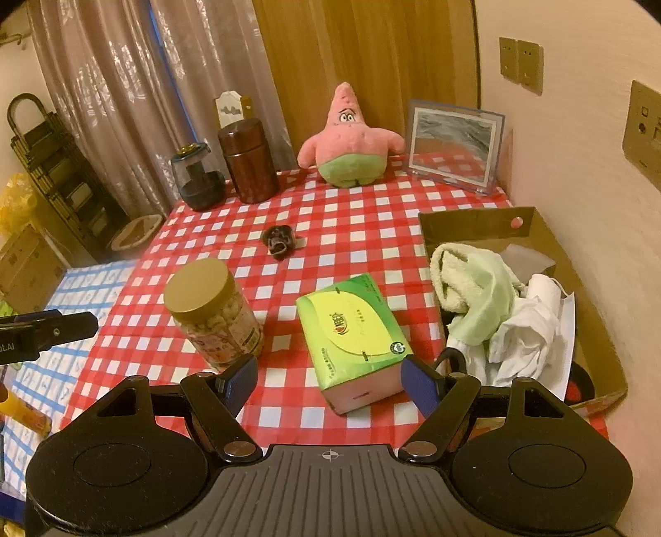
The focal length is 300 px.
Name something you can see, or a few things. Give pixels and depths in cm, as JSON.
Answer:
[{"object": "dark scrunchie", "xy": [281, 240], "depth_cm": 54.4}, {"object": "green tissue pack", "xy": [351, 331], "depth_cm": 31.4}, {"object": "cream towel", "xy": [463, 281], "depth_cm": 32.7}, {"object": "nut jar", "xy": [215, 310], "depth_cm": 33.4}, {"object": "cardboard box", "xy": [475, 227], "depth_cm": 46.2}]

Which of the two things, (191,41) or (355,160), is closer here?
(355,160)

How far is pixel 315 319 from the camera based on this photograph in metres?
0.338

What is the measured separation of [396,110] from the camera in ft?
2.165

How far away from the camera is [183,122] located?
1468mm

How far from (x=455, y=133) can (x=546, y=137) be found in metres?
0.217

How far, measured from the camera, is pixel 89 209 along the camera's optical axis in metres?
1.746

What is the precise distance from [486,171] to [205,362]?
613 mm

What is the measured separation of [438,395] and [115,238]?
248.5 cm

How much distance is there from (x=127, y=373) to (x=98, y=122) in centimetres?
197.2

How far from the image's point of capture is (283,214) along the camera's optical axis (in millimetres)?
656

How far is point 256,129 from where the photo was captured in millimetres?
612

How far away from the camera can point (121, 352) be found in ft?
1.528

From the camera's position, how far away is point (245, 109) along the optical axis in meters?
1.040

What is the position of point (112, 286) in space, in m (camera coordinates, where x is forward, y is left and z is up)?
(1.095, 0.930, -0.002)

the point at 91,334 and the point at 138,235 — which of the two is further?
the point at 138,235

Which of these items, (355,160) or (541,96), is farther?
(355,160)

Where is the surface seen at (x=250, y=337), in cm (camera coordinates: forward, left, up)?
(39.8, 10.4, -6.8)
